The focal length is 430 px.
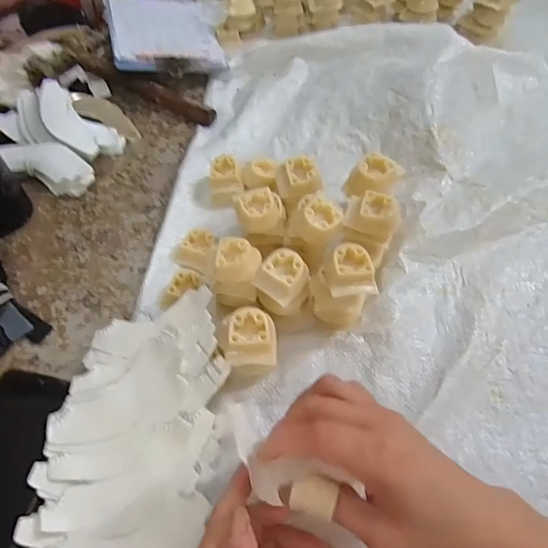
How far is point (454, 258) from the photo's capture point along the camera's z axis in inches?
17.03

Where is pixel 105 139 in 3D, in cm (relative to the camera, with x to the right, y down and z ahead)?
(-20.4, -16.3, 51.0)

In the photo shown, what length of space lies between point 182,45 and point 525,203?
48.3 cm

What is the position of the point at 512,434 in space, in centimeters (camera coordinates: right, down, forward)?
(18.7, 12.6, 35.5)

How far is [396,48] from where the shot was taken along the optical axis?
0.530 metres

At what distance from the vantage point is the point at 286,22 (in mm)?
630

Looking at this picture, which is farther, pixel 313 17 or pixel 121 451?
pixel 313 17

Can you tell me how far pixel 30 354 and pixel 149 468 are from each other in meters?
0.160

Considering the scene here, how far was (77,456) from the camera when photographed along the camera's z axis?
325mm

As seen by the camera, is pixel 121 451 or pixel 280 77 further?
pixel 280 77

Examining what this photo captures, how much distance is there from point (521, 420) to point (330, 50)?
0.464 m

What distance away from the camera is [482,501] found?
235mm

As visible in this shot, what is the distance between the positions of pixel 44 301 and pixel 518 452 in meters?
0.428

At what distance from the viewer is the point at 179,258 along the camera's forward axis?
42.8 cm

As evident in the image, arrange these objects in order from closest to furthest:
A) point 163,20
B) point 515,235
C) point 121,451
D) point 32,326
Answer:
point 121,451, point 32,326, point 515,235, point 163,20

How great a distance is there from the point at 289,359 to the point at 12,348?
0.249 meters

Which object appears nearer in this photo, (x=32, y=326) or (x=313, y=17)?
(x=32, y=326)

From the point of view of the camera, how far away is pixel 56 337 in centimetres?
39.3

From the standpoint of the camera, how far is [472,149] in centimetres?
52.2

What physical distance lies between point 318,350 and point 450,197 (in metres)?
0.232

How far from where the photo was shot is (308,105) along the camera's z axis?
1.757 ft

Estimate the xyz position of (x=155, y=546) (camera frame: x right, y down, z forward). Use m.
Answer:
(-0.081, 0.185, 0.299)

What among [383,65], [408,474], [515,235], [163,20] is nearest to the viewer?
[408,474]
